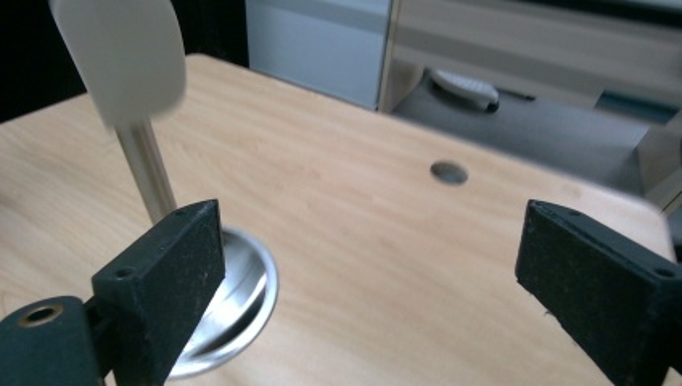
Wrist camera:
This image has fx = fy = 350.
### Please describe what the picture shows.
The picture shows two dark gripper jaws over a light wooden tabletop with a round hole in it, a pale spatula-like object with a metallic shaft and a shiny round metal item at the left, and a blurred grey surface holding a few items in the background.

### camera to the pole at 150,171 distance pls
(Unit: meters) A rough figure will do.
0.2 metres.

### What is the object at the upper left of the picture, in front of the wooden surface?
It is a pale, flat-headed piece resembling a spatula, attached to a metallic shaft.

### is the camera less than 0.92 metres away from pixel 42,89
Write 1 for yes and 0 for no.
0

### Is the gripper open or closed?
The gripper is open, with its two dark jaws set well apart.

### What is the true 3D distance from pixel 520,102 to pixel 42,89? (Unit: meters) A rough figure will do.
2.3 metres.

